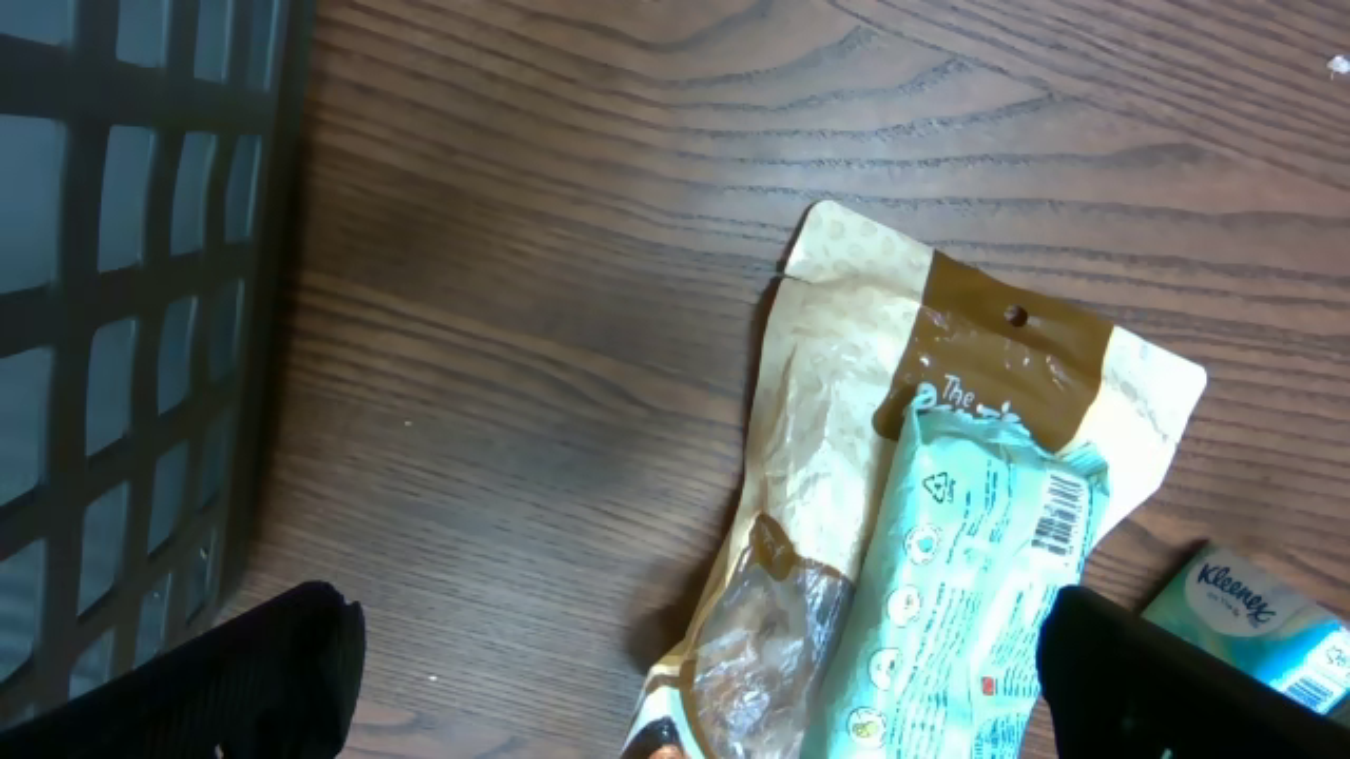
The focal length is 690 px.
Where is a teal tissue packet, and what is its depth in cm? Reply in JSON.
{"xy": [992, 513], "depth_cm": 20.5}
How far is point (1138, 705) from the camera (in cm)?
7.4
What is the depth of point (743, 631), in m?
0.229
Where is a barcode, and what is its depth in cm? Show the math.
Position in the image: (1062, 515)
Endpoints: (1052, 551), (1070, 480)
Apparent size = √((1070 - 1052)² + (551 - 480)²) = 73 px
Real size ≈ 2.3 cm
Depth = focal length · real size / apparent size = 690 · 2.3 / 73 = 21.7 cm
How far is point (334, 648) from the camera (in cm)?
9.0
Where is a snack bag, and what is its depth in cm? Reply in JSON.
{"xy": [901, 329], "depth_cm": 21.4}
